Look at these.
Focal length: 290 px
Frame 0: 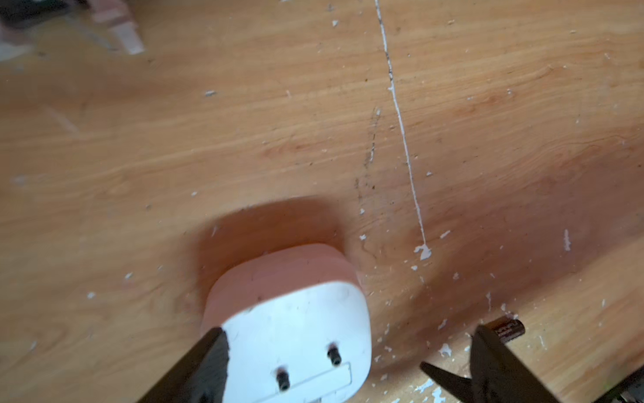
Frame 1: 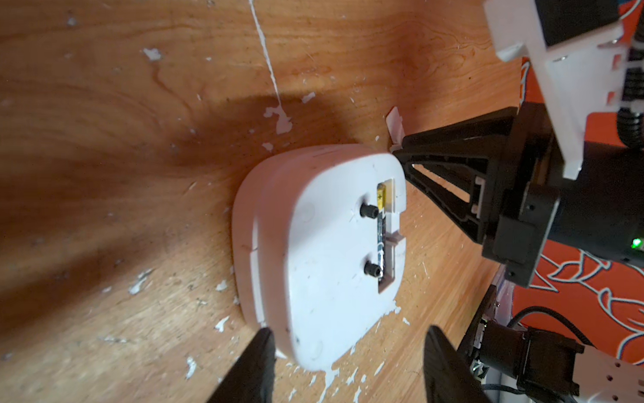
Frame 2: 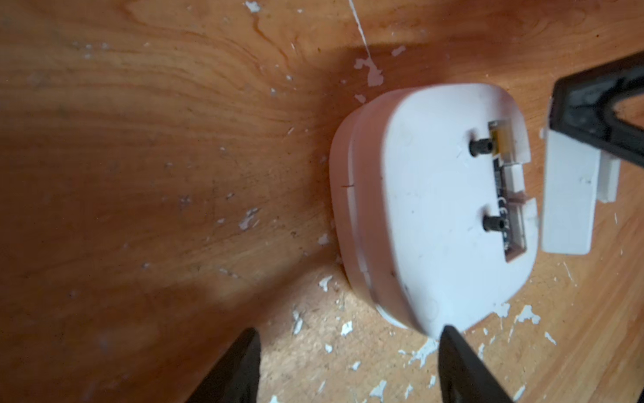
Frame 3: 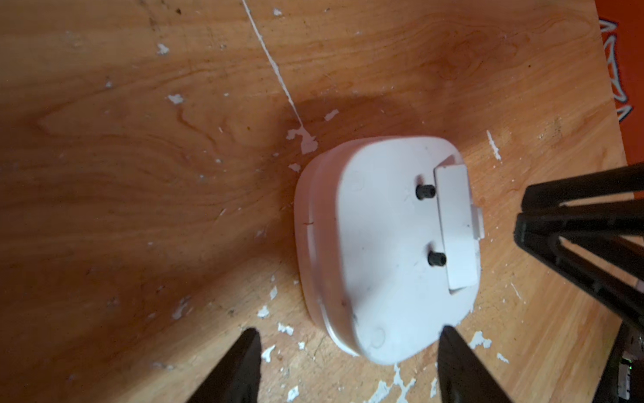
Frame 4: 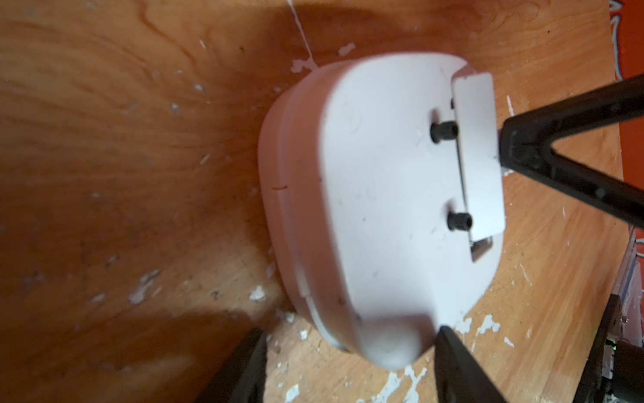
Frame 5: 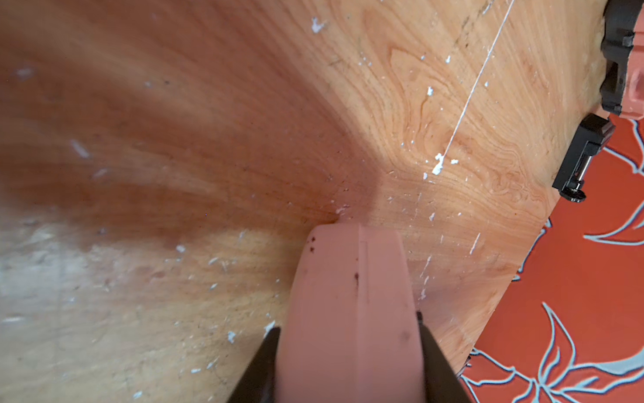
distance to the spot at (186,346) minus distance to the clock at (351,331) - 4.3 cm
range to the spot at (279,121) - 10.5 cm
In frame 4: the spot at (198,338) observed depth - 9.3 cm
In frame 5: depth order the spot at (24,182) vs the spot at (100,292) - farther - the spot at (100,292)
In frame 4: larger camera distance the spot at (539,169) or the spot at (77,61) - the spot at (539,169)
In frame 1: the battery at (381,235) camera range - 15.4 cm
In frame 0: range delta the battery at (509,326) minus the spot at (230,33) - 13.7 cm
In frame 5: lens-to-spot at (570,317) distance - 59.2 cm
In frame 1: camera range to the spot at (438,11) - 23.7 cm
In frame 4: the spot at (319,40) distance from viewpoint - 10.9 cm
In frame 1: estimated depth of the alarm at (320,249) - 12.1 cm
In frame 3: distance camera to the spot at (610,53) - 44.3 cm
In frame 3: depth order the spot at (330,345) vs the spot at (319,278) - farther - the spot at (330,345)
